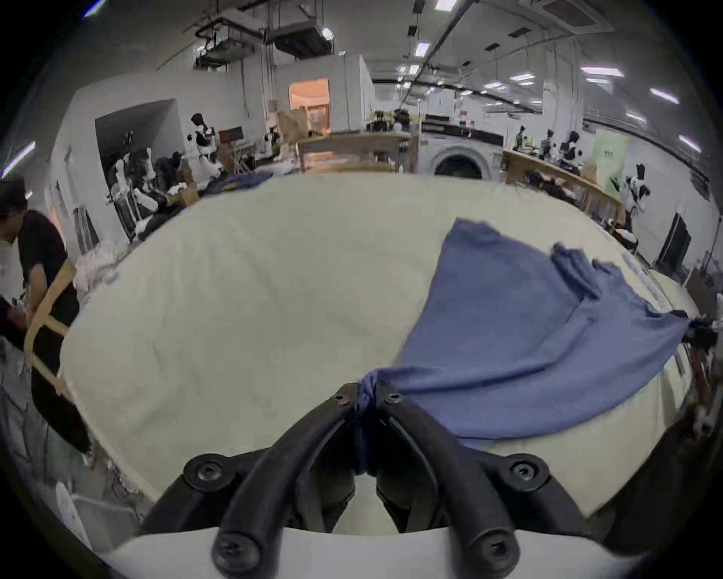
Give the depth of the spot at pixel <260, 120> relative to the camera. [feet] 12.9 feet.
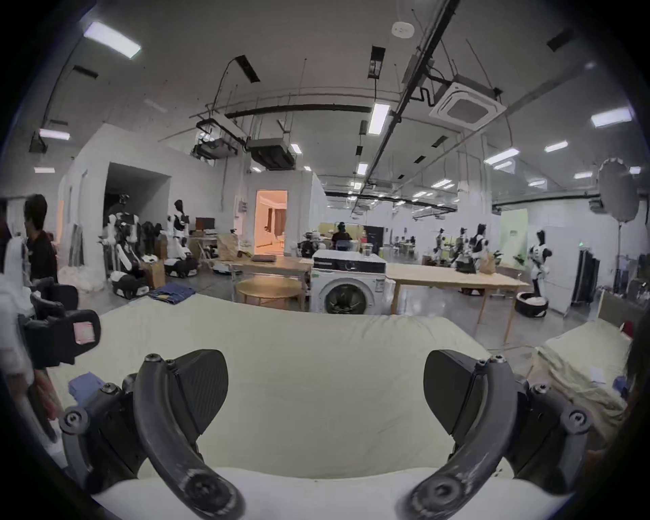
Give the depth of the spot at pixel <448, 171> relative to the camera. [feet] 20.6 feet.
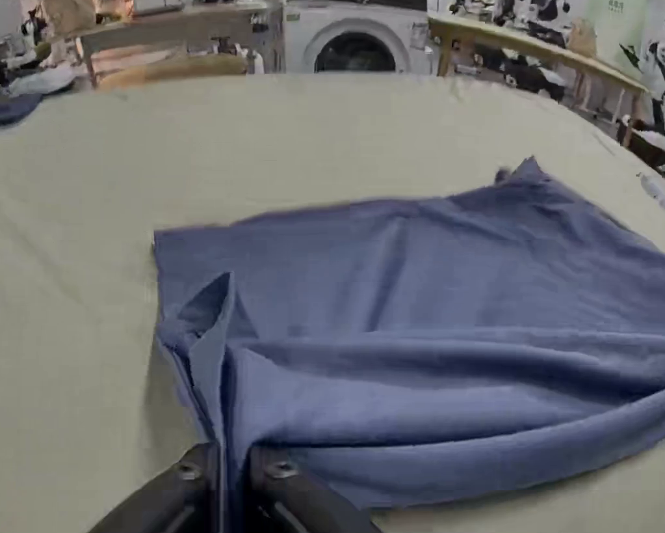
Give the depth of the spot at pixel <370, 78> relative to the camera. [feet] 3.2 feet.
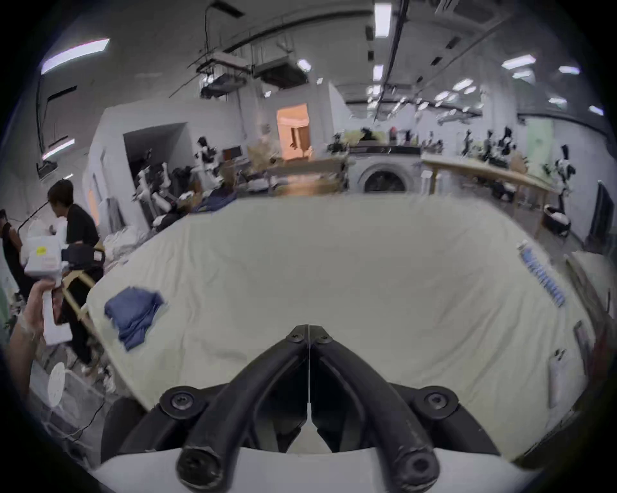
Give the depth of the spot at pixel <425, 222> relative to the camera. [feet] 1.9 feet.
